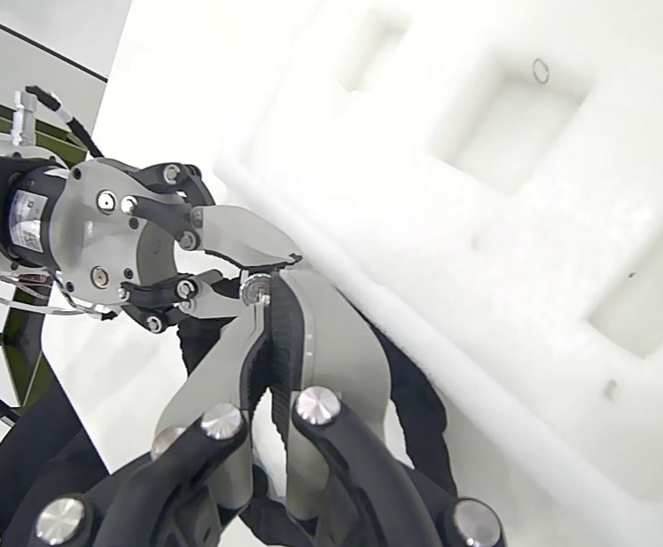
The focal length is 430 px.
Query: From the camera, how far is pixel [56, 44] (centimeters)? Use a full sentence.
Result: The estimated depth of pixel [56, 44] from the camera is 270.7 centimetres.
Query: Does pixel [365, 457] appear closer to the camera than pixel [553, 13] in this picture? (yes/no)
Result: Yes
Query: How far away does pixel [77, 499] sit from the point where this was shot (centimeters)? Use a full sentence.
Result: The camera depth at pixel [77, 499] is 6.7 centimetres.
Query: what is distance of pixel [224, 379] to the camera
(Unit: centimeters) Use a full sentence.
Result: In this image, the depth of pixel [224, 379] is roughly 9.7 centimetres.
Query: Could you estimate how far pixel [525, 142] is from the camera (centimeters)? Use a full sentence.
Result: The distance from the camera to pixel [525, 142] is 19.4 centimetres.
Query: What's the camera depth reading for pixel [342, 341] (centimeters)? Use a full sentence.
Result: Relative to the camera, pixel [342, 341] sits at a depth of 10.6 centimetres.
Query: How far off is pixel [77, 499] from pixel [342, 341] (centimeters)? Use a full sentence.
Result: Taking depth into account, pixel [342, 341] and pixel [77, 499] are 6.5 centimetres apart.
